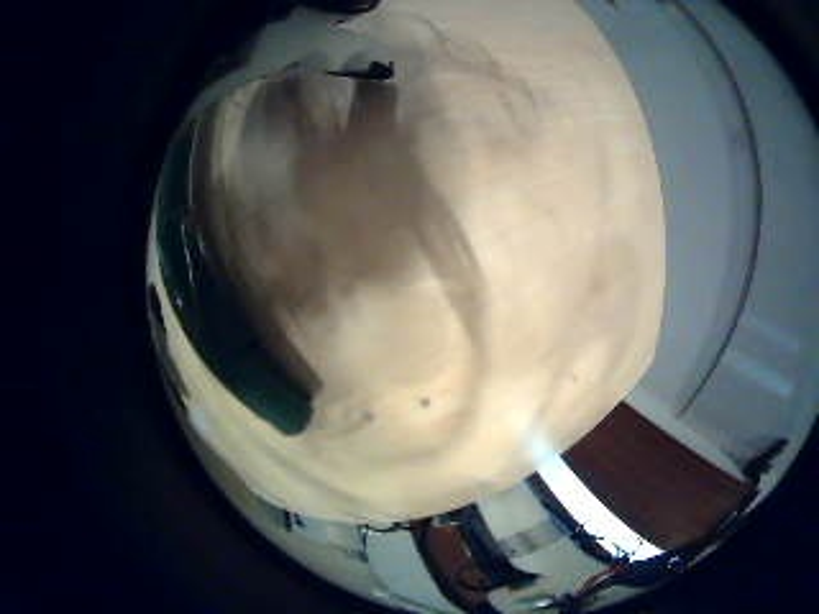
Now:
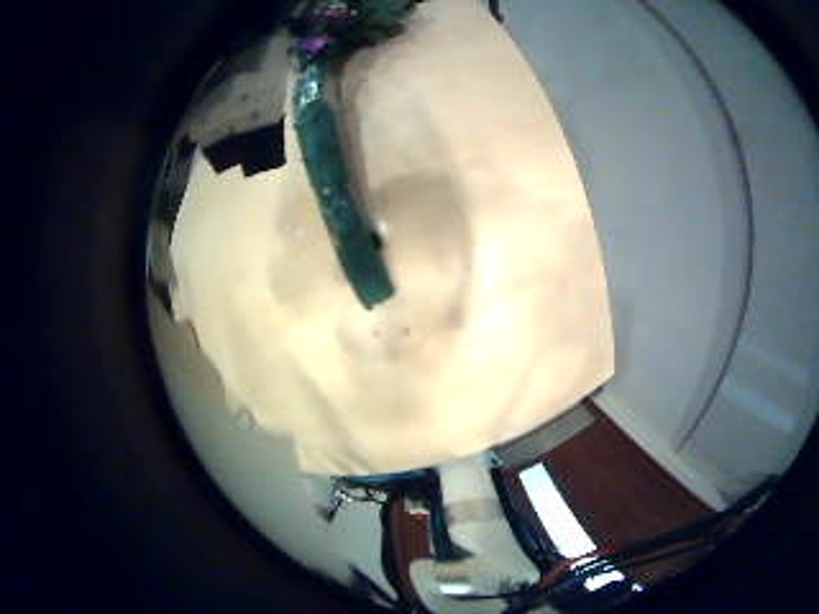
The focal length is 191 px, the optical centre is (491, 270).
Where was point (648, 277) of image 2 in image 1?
hidden
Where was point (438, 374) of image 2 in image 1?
[482, 440]
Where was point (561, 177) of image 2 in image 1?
[633, 120]
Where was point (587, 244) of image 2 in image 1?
[658, 215]
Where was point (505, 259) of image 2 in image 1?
[588, 242]
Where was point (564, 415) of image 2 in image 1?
hidden
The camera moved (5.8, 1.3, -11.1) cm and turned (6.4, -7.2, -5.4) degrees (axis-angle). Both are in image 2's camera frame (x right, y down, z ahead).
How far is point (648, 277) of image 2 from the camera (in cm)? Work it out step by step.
Same point in image 1: hidden, so can't triangulate
Depth by eye ≈ 45.1 cm
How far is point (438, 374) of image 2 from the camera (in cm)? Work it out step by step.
Same point in image 1: (482, 440)
Lens distortion: too large to triangulate
Depth by eye ≈ 21.2 cm
